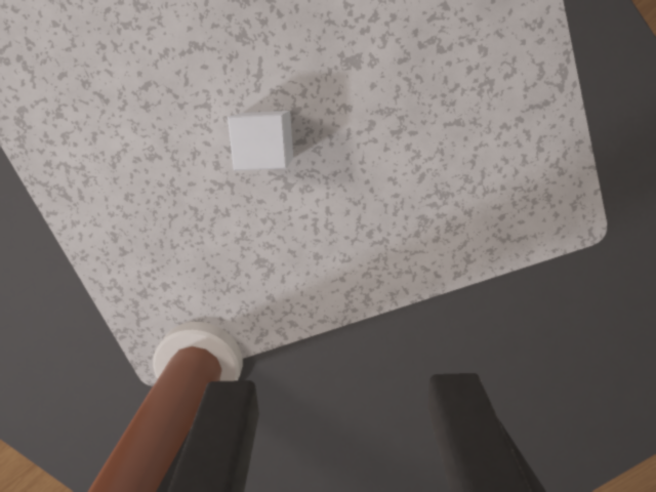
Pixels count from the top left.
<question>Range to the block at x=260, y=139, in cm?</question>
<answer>36.3 centimetres</answer>
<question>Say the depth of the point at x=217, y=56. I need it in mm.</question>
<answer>397 millimetres</answer>
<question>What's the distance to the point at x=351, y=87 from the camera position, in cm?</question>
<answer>40.2 centimetres</answer>
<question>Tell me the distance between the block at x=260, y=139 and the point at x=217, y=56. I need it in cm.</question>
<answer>9.6 centimetres</answer>
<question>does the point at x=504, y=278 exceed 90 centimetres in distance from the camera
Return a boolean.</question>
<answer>false</answer>
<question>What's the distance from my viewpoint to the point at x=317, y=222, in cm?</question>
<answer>44.3 centimetres</answer>
